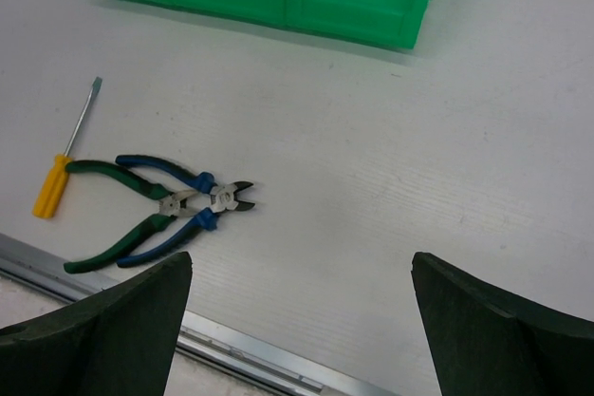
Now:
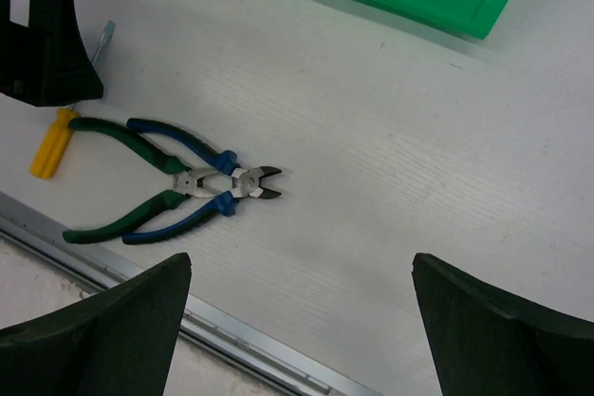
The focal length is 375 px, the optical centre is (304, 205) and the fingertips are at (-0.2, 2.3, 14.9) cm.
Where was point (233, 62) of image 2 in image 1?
[204, 97]
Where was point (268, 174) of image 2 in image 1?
[241, 188]
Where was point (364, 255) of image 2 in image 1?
[337, 252]
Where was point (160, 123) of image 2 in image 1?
[144, 156]
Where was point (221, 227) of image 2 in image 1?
[205, 242]
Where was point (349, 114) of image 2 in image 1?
[308, 128]
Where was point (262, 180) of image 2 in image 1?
[237, 194]
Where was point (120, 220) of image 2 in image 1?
[114, 246]
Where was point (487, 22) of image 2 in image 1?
[411, 34]
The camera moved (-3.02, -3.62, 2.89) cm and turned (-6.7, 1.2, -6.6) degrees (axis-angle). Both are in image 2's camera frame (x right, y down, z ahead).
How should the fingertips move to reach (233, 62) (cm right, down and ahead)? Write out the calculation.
Match in image 1: (204, 97)
Lens distortion: small
Corrected for the turn = (204, 97) rotated by (6.7, -1.2, 6.6) degrees = (207, 35)
Shift in y = 35 - 62 = -27 px
Pixels from centre = 35 - 205 = -170 px
Depth = (focal length * move down - pixels from centre * move ahead) / shift = (375 * (-3.62) - (-170) * 2.89) / (-27) = (-1357.5 - (-491.3)) / (-27) = -866.2 / (-27) = 32.1 cm
Right of the camera = (x - centre x) * depth / focal length = (233 - 304) * 32.1 / 375 = -6.1 cm
Down from the camera = (y - centre y) * depth / focal length = (62 - 205) * 32.1 / 375 = -12.2 cm
Offset = (right, down, depth) - fingertips = (-6.1, -12.2, 32.1) - (-0.2, 2.3, 14.9) = (-5.9, -14.5, 17.2) cm
Is that point where the fingertips would close? no
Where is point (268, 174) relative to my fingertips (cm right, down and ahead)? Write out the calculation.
Match in image 1: (241, 188)
Lens distortion: small
Corrected for the turn = (241, 188) rotated by (6.7, -1.2, 6.6) degrees = (237, 136)
Shift in y = 136 - 174 = -38 px
Pixels from centre = 136 - 205 = -69 px
Depth = (focal length * move down - pixels from centre * move ahead) / shift = (375 * (-3.62) - (-69) * 2.89) / (-38) = (-1357.5 - (-199.41)) / (-38) = -1158.09 / (-38) = 30.5 cm
Right of the camera = (x - centre x) * depth / focal length = (268 - 304) * 30.5 / 375 = -2.9 cm
Down from the camera = (y - centre y) * depth / focal length = (174 - 205) * 30.5 / 375 = -2.5 cm
Offset = (right, down, depth) - fingertips = (-2.9, -2.5, 30.5) - (-0.2, 2.3, 14.9) = (-2.7, -4.8, 15.6) cm
Is that point where the fingertips would close? no
